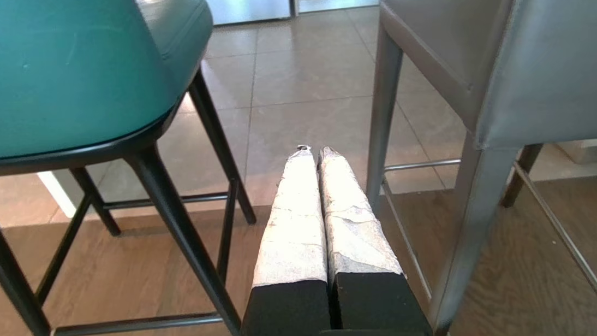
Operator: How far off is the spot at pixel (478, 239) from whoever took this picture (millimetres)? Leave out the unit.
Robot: 437
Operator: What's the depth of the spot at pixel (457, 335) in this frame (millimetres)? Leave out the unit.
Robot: 732
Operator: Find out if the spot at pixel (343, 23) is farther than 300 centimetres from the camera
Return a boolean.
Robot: False
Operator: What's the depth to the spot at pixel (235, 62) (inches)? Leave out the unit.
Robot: 72.7
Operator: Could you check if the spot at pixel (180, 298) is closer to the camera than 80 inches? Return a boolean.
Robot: True
